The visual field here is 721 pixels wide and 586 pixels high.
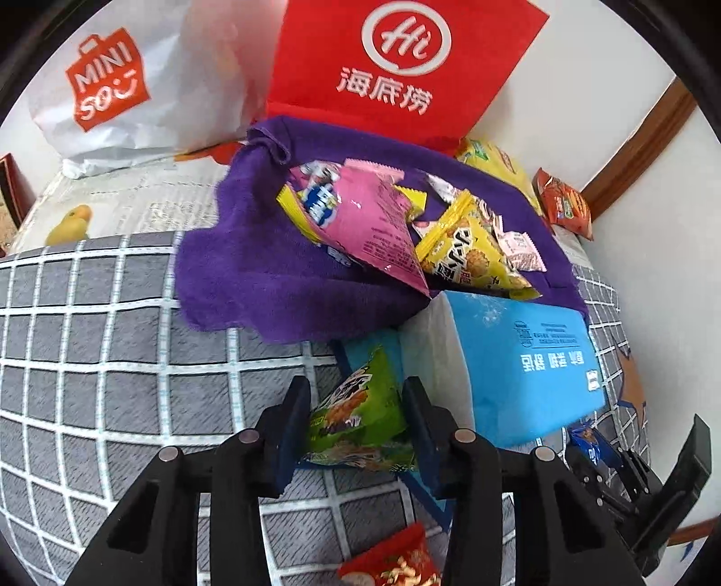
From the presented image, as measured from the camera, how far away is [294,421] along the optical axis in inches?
3.48

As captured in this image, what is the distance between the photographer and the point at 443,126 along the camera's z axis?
24.3 centimetres

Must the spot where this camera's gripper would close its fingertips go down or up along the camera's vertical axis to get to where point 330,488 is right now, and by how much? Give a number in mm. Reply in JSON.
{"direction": "down", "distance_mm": 55}

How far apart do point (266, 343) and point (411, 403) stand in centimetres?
8.8

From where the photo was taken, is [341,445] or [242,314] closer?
[341,445]

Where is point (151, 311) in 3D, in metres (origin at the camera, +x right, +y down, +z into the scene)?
(-0.120, -0.002, 0.131)

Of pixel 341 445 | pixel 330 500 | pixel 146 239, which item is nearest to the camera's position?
pixel 341 445

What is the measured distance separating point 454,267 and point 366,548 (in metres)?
0.179

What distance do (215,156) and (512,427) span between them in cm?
31.9

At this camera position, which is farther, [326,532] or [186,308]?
[186,308]

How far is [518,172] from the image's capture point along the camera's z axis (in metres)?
0.349

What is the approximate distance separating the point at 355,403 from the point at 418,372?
59 millimetres

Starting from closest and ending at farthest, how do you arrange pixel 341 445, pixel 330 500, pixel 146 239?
pixel 341 445
pixel 330 500
pixel 146 239

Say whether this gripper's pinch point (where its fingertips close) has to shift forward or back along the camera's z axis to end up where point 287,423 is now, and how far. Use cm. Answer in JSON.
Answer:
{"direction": "back", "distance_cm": 4.6}

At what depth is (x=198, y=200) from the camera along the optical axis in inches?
7.32

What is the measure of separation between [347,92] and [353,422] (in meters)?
0.280

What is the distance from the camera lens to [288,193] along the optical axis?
14.6 cm

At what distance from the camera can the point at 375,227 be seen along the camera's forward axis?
0.139 m

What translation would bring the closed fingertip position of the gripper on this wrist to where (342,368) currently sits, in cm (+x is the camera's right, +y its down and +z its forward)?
(-0.7, -0.3, 2.6)

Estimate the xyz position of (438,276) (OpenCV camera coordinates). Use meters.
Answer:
(0.057, -0.025, 0.183)

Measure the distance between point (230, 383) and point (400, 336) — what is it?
0.347 feet

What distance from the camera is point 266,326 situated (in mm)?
133

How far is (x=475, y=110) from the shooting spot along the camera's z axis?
220 millimetres

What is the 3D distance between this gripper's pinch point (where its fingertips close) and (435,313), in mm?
55

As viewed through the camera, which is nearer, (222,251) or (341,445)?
(341,445)

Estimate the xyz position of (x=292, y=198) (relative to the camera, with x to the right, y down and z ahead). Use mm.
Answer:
(-36, -66, 145)

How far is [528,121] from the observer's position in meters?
0.316
